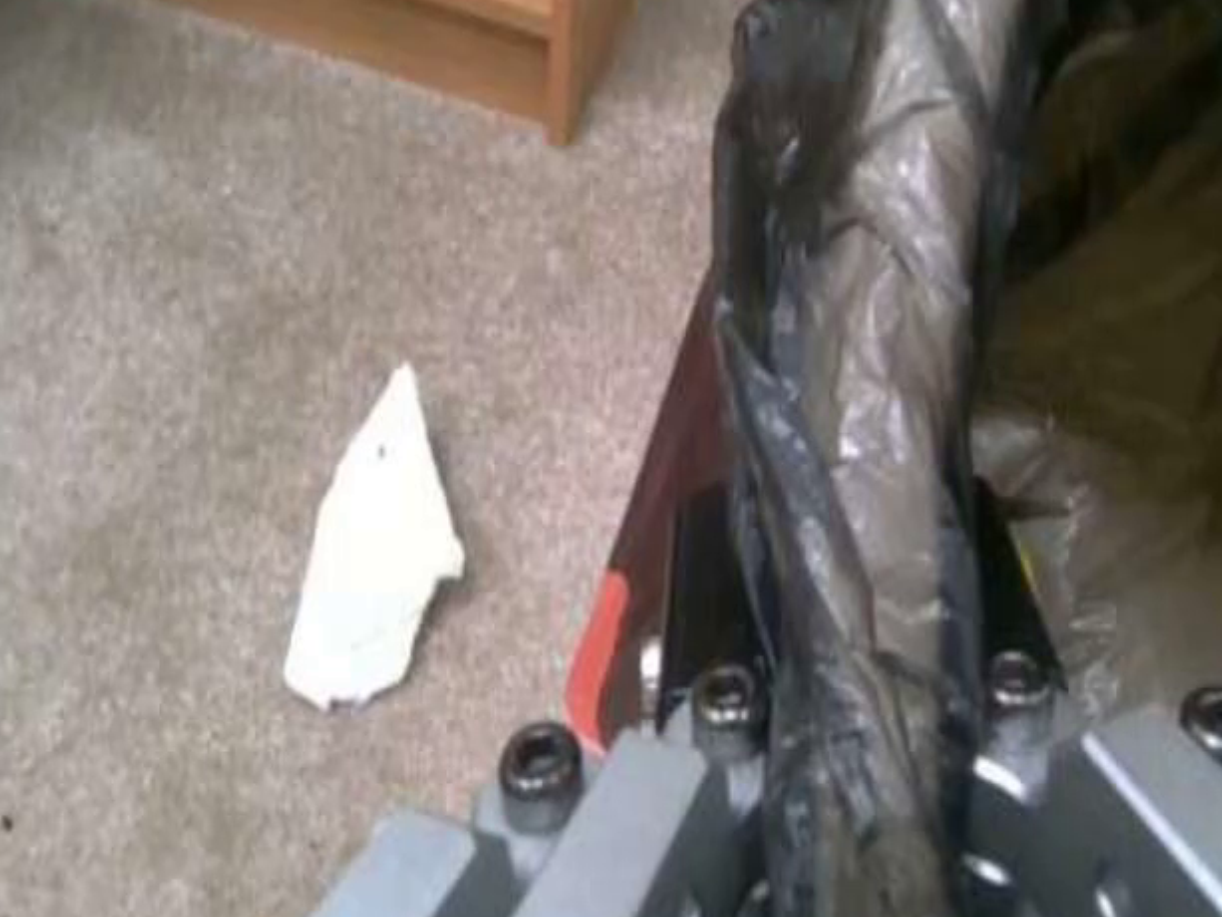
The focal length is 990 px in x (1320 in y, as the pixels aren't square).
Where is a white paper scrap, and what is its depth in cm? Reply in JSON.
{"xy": [369, 547], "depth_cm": 44.0}
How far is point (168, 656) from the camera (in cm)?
43.2
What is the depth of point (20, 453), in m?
0.473
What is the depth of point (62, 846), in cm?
38.4
